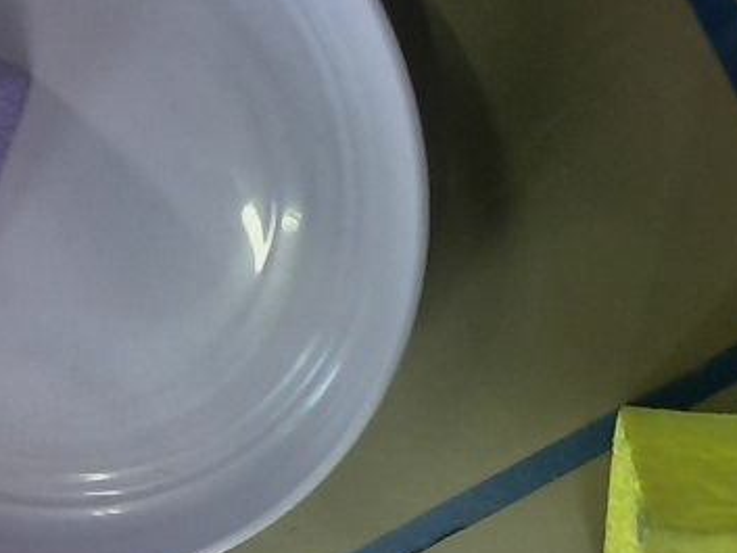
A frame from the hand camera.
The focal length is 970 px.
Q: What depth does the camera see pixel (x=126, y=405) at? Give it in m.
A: 0.26 meters.
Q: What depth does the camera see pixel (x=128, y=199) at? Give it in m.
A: 0.25 meters.
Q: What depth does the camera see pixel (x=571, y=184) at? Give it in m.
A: 0.24 meters.
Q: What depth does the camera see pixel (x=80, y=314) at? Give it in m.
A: 0.25 meters.
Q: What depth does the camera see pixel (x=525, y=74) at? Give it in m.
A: 0.23 meters.
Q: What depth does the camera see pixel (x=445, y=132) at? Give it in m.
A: 0.24 meters.
